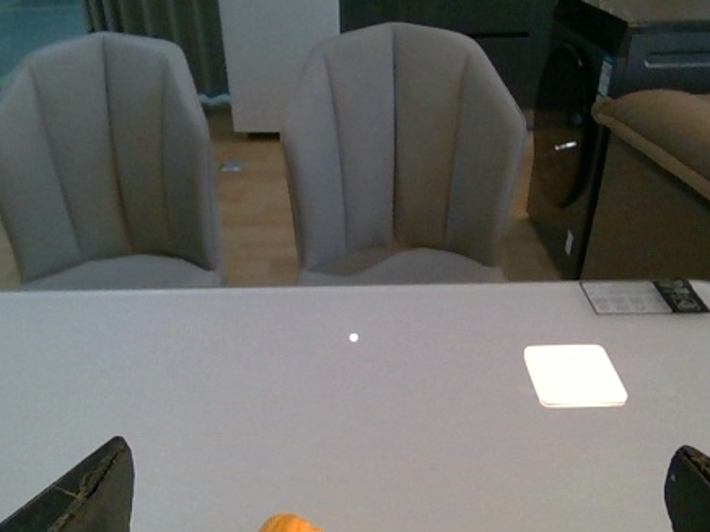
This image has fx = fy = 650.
* **camera-to-spot at [639, 370] distance:** 2.2 feet
* **depth of the spot at [85, 49]:** 4.0 feet
* **the spot at [396, 46] depth (from camera):** 4.0 feet
* **camera-to-spot at [241, 433] distance:** 2.0 feet
* **distance the spot at [241, 433] to the spot at [502, 196]:** 2.6 feet
* **camera-to-spot at [113, 150] distance:** 4.2 feet
* **depth reading for the spot at [502, 196]:** 4.0 feet
